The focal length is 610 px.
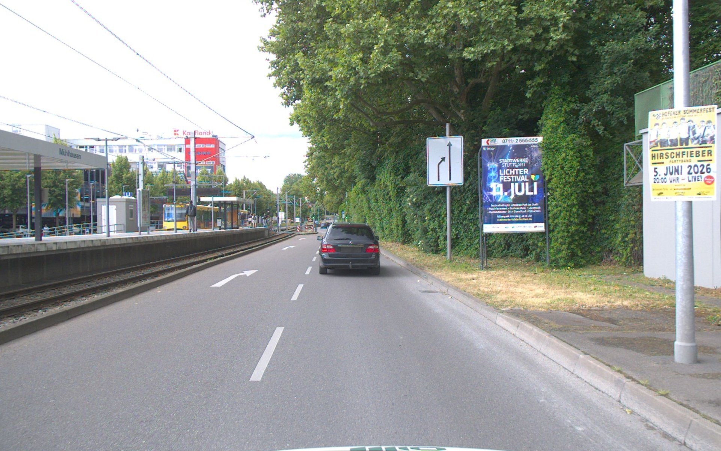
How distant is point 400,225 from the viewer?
109ft

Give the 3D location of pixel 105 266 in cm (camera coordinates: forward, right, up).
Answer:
(2205, -949, -155)

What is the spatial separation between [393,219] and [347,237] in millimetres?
18631

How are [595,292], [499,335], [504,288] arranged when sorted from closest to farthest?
[499,335] → [595,292] → [504,288]

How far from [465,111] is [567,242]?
23.2 feet

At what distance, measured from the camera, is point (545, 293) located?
11270 mm

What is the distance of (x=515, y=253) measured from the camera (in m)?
21.4

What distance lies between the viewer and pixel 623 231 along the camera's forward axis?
1673cm

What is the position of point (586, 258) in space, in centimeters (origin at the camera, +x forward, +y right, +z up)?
(1731, 629, -99)

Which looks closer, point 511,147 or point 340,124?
point 511,147

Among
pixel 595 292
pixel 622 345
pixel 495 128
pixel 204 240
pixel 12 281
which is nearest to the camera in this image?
pixel 622 345

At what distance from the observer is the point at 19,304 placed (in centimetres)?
1287

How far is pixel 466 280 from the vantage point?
45.7 ft

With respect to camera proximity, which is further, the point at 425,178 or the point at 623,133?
the point at 425,178

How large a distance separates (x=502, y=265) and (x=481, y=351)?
1156 centimetres

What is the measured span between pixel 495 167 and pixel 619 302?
8647 millimetres

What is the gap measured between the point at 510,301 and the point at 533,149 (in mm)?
8223

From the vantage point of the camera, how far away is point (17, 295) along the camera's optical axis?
13750mm

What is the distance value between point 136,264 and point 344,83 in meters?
11.4

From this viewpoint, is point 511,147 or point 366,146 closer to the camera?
point 511,147

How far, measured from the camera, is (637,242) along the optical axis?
16.6 metres

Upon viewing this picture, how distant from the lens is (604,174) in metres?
17.7

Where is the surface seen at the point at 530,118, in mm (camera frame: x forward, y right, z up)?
(22554, 6116, 3666)
